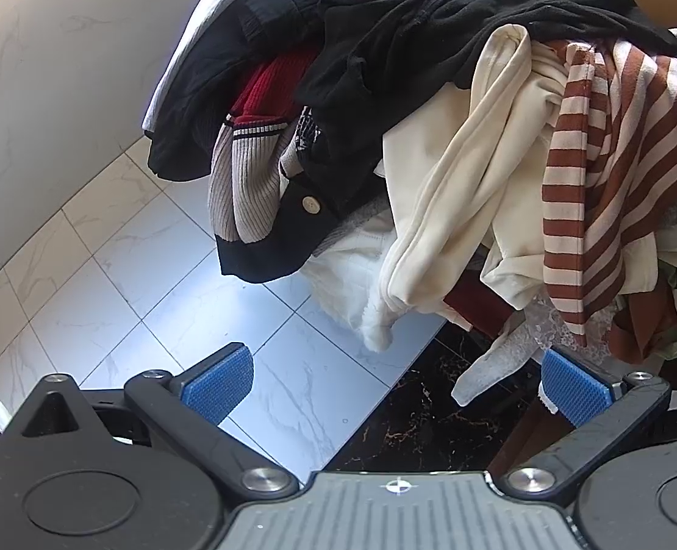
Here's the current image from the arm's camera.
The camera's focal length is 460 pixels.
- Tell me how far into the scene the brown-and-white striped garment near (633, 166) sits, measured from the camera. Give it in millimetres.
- It's 344 millimetres away.
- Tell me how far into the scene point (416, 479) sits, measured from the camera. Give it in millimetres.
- It's 62 millimetres away.
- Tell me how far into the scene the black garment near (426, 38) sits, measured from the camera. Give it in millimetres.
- It's 429 millimetres away.
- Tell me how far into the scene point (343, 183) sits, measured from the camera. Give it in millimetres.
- It's 529 millimetres away.
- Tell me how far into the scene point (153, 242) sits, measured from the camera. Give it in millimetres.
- It's 1236 millimetres away.
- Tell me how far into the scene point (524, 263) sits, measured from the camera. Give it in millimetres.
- It's 433 millimetres away.
